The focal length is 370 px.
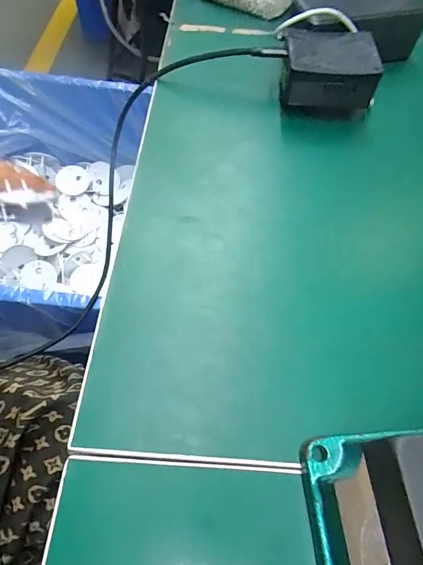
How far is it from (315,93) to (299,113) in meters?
0.020

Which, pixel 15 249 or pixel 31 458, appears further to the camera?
pixel 15 249

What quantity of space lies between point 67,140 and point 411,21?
55.1cm

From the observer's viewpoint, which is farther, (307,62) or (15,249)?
(15,249)

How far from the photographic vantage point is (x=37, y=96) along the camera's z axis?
1.989 ft

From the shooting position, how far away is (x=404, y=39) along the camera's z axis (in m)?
0.365

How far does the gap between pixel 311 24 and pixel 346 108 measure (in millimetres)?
84

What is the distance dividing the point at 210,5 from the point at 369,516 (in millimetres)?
503

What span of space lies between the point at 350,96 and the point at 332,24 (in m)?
0.077

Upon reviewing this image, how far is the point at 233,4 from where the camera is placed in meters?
0.417

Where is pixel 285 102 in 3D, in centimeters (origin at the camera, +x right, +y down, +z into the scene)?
(6.5, -15.7, 32.0)

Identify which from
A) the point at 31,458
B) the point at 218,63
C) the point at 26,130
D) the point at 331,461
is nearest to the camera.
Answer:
the point at 331,461

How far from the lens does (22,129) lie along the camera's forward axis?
62.3cm

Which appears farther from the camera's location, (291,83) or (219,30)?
(219,30)

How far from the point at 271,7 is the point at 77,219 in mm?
489

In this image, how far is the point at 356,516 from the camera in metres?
0.157

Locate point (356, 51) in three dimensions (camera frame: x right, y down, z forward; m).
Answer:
(0.123, -0.195, 0.310)

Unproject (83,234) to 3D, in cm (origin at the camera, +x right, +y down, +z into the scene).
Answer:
(-25.2, -9.4, 72.0)

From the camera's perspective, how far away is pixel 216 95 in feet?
1.122

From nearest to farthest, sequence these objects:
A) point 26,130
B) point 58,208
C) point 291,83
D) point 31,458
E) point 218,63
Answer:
point 31,458
point 291,83
point 218,63
point 26,130
point 58,208

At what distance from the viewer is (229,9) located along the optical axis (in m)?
0.420

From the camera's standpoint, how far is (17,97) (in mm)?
606

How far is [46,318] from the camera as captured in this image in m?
0.444
